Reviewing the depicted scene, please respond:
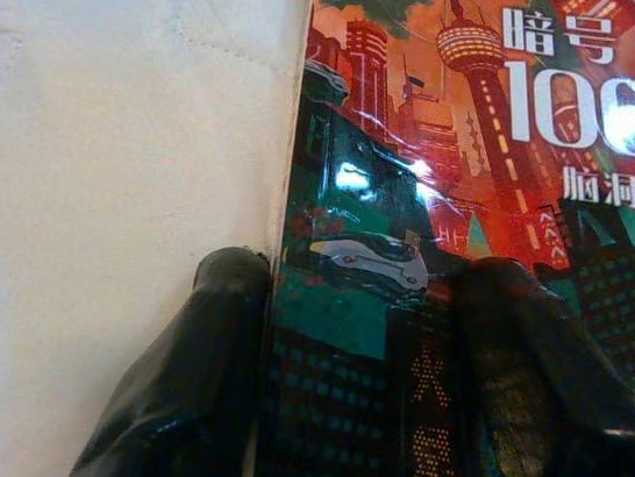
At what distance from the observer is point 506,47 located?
12.0cm

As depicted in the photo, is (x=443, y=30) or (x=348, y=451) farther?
(x=443, y=30)

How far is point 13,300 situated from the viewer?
9.3 cm

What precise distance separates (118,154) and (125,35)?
0.032m

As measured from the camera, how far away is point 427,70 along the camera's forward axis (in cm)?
11.6

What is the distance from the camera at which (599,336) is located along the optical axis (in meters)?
0.097

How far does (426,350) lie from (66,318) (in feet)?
0.229

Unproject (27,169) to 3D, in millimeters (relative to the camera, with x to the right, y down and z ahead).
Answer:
(-62, -15, 102)

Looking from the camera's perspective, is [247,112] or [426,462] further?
[247,112]

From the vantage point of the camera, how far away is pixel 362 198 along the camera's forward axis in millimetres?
102

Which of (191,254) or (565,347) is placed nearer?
(565,347)

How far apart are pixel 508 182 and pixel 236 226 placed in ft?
0.206

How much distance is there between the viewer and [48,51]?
11.1cm

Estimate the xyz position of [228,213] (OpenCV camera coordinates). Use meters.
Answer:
(-0.019, -0.005, 0.104)

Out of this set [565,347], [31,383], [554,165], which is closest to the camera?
[565,347]

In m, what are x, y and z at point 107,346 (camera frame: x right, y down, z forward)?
(-0.041, 0.021, 0.093)

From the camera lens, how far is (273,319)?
3.46 inches

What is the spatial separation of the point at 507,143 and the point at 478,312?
0.049 m

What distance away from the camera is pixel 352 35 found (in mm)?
115

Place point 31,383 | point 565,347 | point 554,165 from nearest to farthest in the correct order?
1. point 565,347
2. point 31,383
3. point 554,165

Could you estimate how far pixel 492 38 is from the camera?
12.1cm

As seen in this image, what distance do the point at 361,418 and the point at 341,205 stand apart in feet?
0.139

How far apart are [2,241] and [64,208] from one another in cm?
1.3
